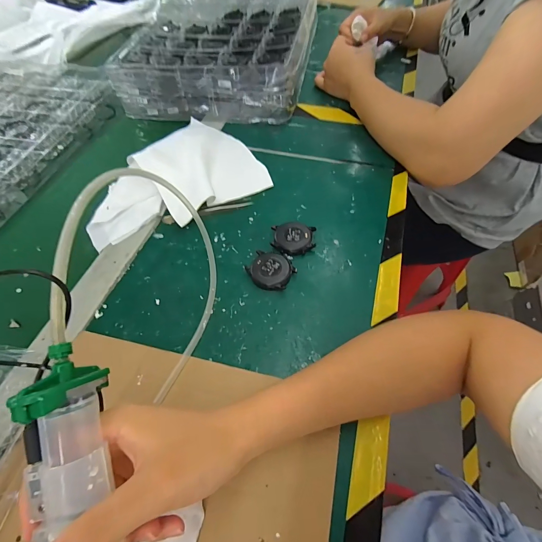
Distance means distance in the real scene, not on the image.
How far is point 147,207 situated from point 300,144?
250 millimetres

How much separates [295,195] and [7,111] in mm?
527

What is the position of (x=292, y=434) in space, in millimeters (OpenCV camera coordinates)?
(15, 109, 199)

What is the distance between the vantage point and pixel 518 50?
0.307 meters

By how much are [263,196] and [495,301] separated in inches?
45.25

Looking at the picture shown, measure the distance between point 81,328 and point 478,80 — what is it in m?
0.509

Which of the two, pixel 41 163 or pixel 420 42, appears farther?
pixel 420 42

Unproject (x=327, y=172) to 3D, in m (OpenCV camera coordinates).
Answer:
(0.081, -0.140, 0.427)

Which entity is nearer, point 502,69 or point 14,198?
point 502,69

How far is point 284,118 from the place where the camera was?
492mm

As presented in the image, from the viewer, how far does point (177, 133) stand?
1.561ft

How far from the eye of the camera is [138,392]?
268mm

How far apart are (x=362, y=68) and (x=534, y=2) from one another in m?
0.213

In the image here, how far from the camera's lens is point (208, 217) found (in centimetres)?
38.6

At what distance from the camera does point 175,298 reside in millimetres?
326

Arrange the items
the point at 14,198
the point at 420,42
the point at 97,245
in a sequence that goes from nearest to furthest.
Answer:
the point at 97,245 → the point at 14,198 → the point at 420,42

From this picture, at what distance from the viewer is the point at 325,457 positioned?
0.773 feet

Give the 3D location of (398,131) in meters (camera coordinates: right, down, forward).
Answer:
(0.175, -0.191, 0.408)

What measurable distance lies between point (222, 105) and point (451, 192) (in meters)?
0.449

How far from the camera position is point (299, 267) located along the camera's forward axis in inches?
13.42

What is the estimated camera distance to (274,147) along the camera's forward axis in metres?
0.465

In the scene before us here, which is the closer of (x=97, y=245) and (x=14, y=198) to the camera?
(x=97, y=245)

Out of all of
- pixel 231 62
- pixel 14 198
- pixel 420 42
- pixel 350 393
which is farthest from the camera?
pixel 420 42
